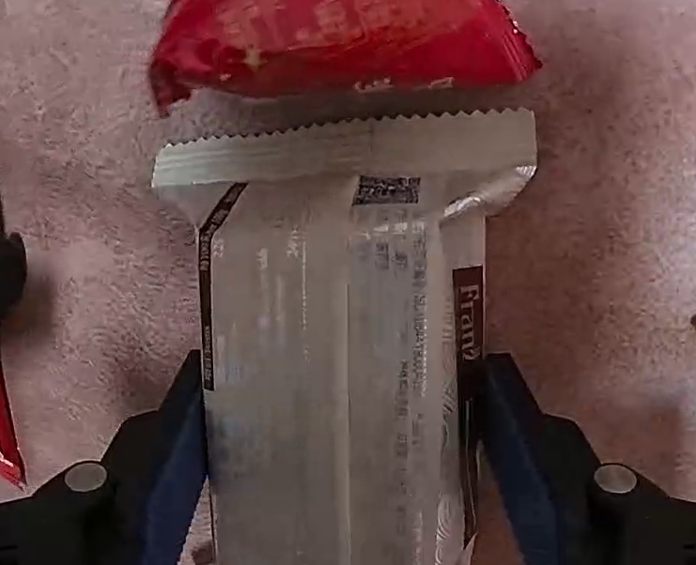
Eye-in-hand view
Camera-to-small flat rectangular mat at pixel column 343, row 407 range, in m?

no small flat rectangular mat in this image

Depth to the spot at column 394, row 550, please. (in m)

about 0.100 meters

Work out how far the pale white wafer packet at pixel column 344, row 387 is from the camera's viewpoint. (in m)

about 0.102 meters

